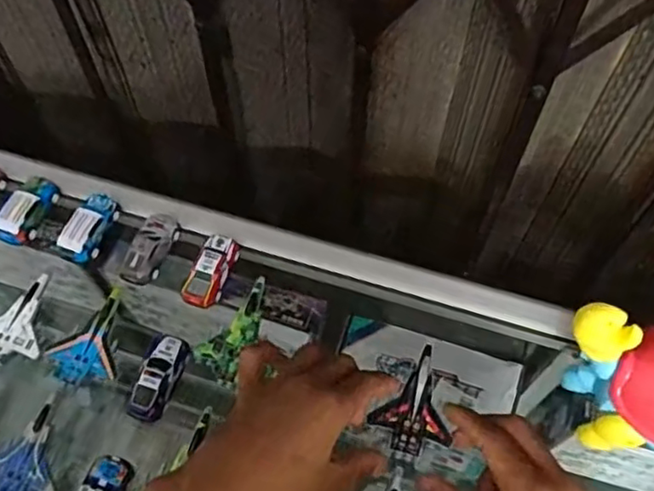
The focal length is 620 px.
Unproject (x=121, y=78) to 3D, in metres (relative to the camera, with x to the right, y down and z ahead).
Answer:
(-0.255, -0.206, 0.771)

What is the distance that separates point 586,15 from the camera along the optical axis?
0.538 meters

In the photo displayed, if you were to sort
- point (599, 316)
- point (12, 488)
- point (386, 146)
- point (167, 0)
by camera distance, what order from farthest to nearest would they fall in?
point (386, 146), point (167, 0), point (12, 488), point (599, 316)

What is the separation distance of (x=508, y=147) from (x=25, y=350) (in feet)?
1.579

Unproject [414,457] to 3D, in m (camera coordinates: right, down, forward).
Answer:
(0.060, 0.146, 0.429)

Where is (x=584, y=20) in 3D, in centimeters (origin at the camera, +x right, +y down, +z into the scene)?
(22.4, -19.5, 54.1)

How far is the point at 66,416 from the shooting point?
18.43 inches

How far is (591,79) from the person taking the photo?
63.6cm

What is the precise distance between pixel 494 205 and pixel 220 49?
34.0cm

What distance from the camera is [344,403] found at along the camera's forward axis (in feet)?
1.241

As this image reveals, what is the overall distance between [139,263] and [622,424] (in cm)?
37.1

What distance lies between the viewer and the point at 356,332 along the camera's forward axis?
615 mm

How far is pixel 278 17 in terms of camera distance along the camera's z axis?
67.3 centimetres

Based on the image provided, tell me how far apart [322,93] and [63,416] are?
1.613ft

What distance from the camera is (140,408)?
1.450 feet

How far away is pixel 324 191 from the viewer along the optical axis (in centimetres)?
94.6

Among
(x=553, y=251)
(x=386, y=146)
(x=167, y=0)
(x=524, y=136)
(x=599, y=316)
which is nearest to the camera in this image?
(x=599, y=316)

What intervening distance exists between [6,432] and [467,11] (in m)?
0.551

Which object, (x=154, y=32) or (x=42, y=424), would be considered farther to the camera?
(x=154, y=32)

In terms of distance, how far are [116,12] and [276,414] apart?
531 millimetres

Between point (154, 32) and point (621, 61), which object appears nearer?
point (621, 61)

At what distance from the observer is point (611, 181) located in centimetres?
72.5
